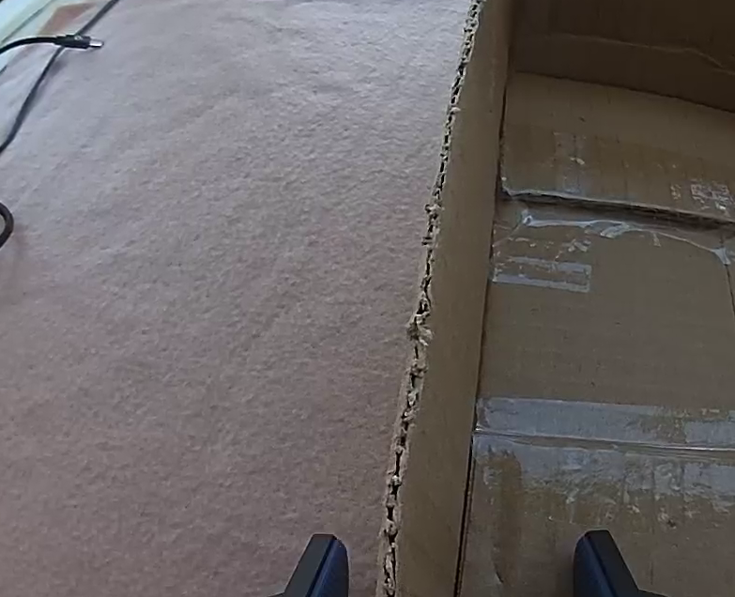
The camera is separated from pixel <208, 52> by 0.27 m.
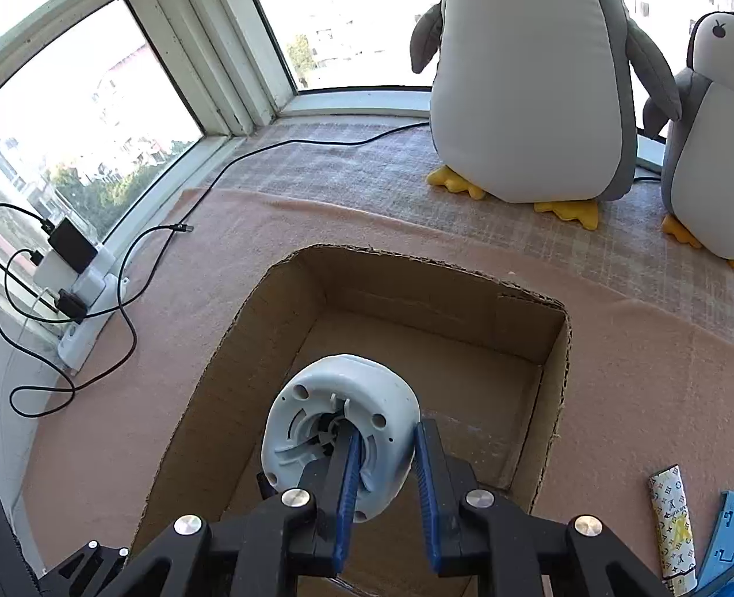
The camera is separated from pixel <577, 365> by 0.19 m.
